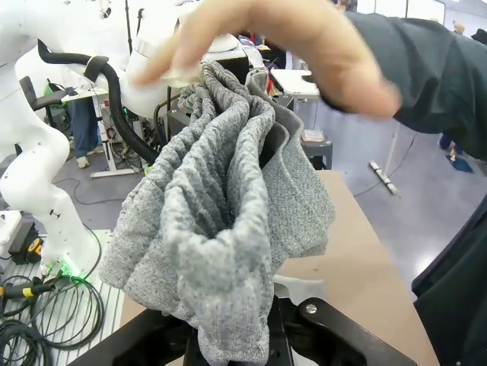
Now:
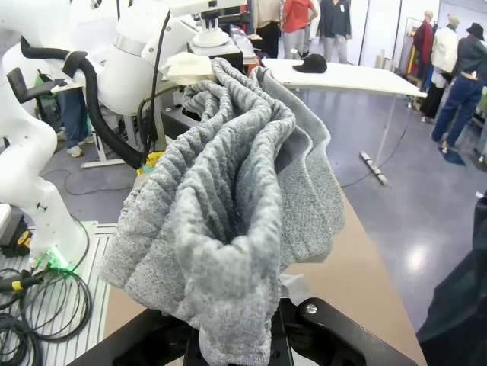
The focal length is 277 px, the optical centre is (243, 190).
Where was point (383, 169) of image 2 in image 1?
[392, 178]
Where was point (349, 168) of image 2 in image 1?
[359, 178]
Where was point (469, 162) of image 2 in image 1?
[477, 169]
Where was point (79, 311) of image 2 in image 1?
[91, 319]
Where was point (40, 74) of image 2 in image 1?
[50, 83]
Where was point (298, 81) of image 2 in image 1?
[307, 91]
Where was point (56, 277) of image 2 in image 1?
[68, 285]
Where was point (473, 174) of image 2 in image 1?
[481, 181]
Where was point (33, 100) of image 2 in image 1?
[43, 109]
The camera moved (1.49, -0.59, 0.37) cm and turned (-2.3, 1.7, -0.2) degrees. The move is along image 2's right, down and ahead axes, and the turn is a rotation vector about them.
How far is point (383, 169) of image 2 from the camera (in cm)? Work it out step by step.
Match in image 1: (392, 178)
Lens distortion: too large to triangulate
Depth: about 229.7 cm
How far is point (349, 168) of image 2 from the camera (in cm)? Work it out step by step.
Match in image 1: (359, 178)
Lens distortion: too large to triangulate
Depth: about 229.4 cm
